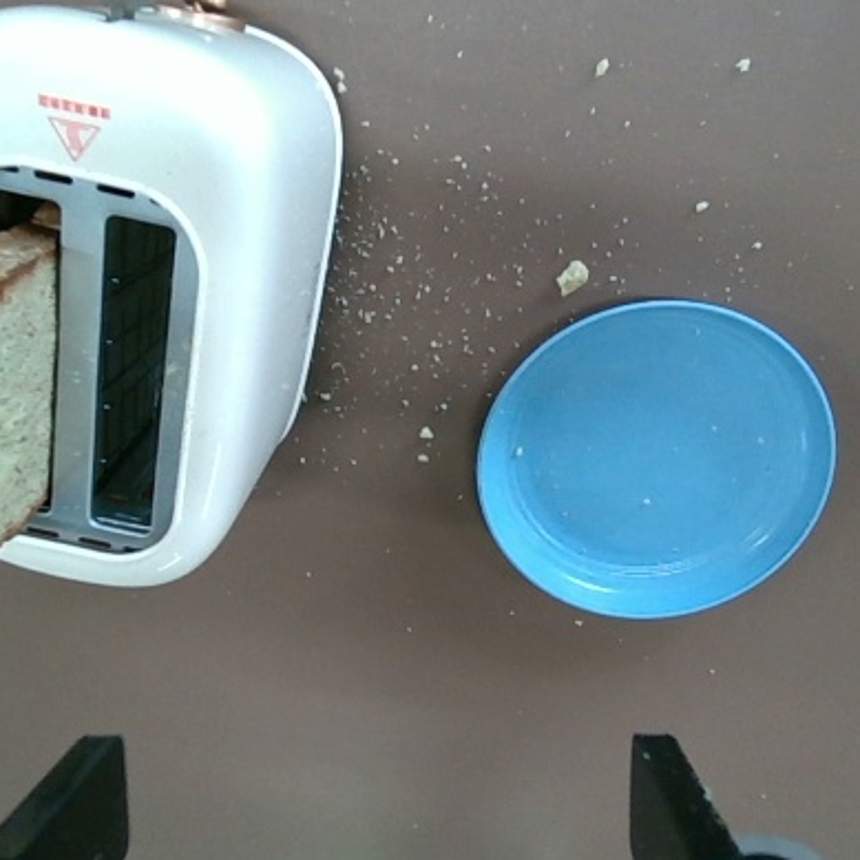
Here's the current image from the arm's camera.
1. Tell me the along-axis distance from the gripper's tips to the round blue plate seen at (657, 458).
Approximately 13.2in
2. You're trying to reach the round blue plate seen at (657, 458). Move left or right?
Right
